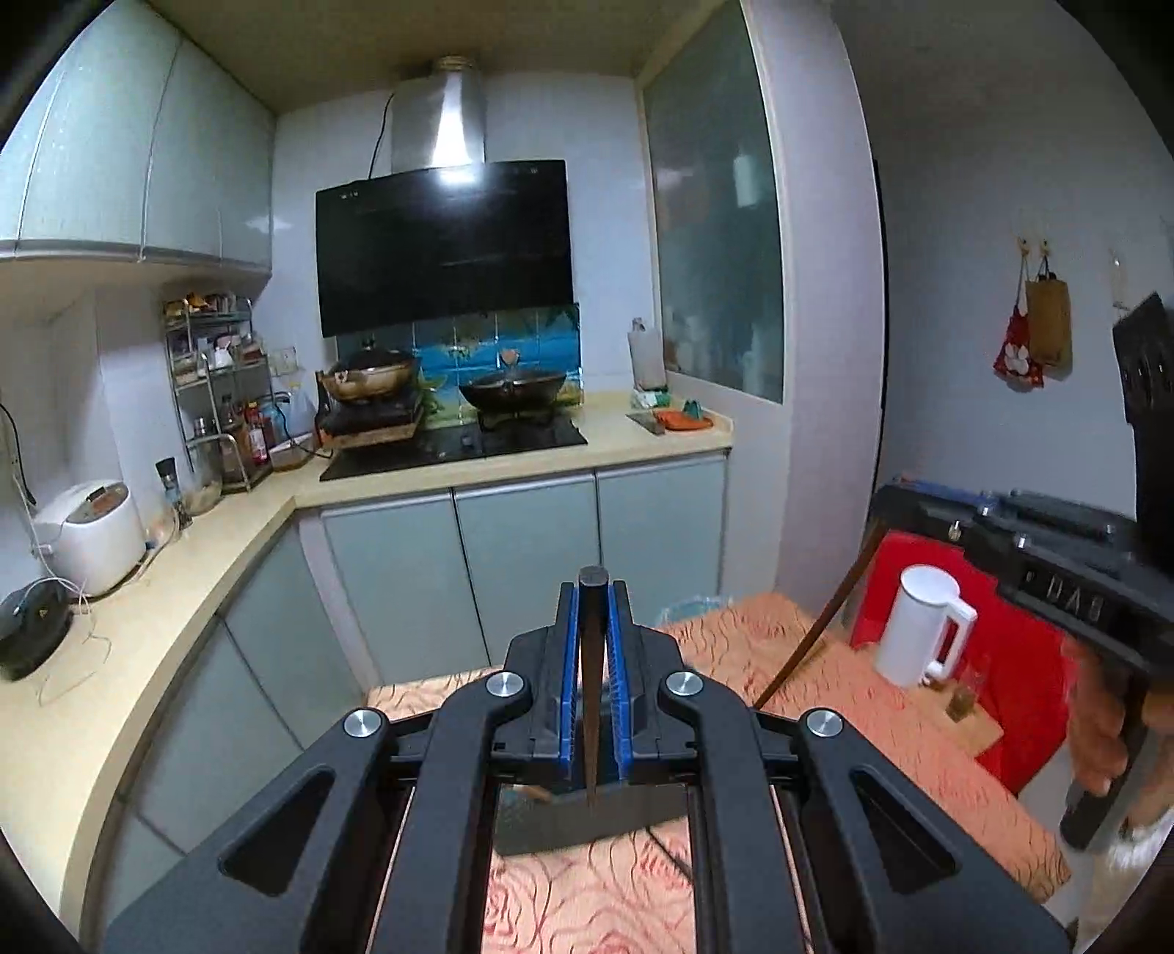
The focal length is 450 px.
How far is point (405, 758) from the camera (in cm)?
6.1
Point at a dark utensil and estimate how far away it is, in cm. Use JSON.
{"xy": [515, 389], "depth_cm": 118.4}
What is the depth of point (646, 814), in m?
0.33
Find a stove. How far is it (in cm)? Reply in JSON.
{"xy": [507, 435], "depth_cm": 131.1}
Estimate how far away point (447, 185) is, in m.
1.17
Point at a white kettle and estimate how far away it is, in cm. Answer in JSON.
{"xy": [927, 601], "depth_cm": 64.1}
